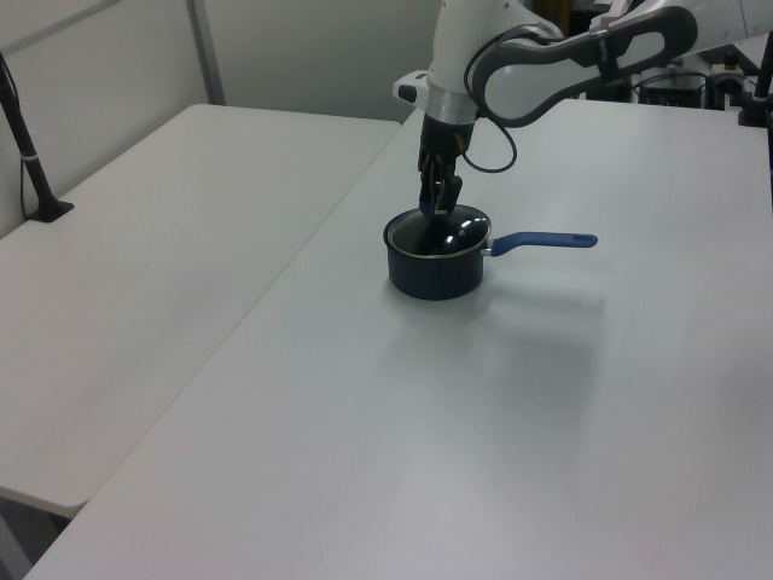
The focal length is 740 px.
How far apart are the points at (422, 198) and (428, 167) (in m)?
0.06
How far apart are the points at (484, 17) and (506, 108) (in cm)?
13.3
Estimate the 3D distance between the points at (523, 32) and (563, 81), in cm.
10.5
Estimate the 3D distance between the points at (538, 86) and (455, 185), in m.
0.23
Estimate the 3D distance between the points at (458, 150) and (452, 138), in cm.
2.4
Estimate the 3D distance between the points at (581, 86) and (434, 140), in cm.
25.0
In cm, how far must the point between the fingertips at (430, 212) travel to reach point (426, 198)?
3.0
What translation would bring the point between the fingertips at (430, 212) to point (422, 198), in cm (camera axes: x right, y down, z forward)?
-1.3, -2.3, 1.6
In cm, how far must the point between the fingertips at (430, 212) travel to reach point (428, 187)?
3.9
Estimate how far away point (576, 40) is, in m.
0.85
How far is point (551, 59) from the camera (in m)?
0.86
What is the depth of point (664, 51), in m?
0.83
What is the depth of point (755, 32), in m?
0.84
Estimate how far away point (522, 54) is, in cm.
86.9
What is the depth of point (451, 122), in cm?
103.9
